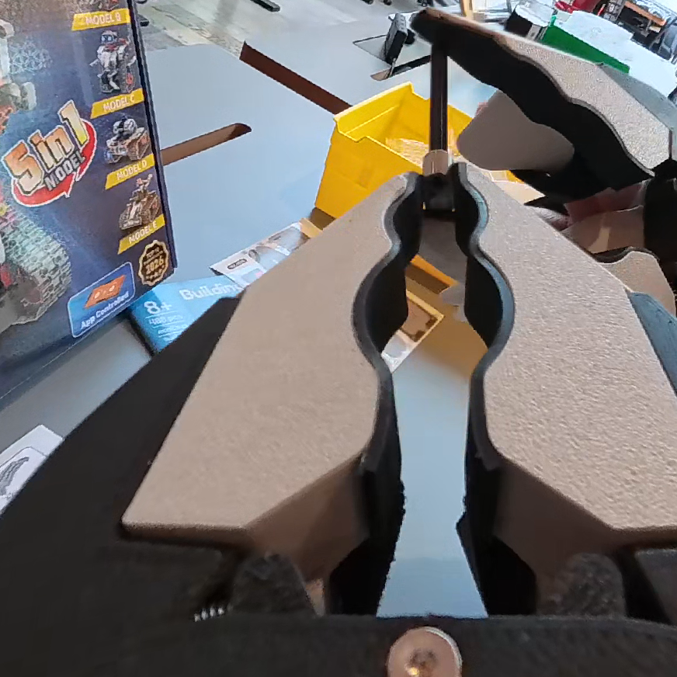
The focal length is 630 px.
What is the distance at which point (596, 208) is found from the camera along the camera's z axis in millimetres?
213

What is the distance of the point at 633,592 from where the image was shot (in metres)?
0.061

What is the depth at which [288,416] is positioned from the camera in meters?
0.081

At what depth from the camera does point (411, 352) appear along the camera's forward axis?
0.527 m

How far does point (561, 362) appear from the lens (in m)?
0.081

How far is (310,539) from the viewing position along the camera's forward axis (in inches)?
2.95

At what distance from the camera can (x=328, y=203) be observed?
2.061 ft

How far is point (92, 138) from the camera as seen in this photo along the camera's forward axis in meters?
0.367
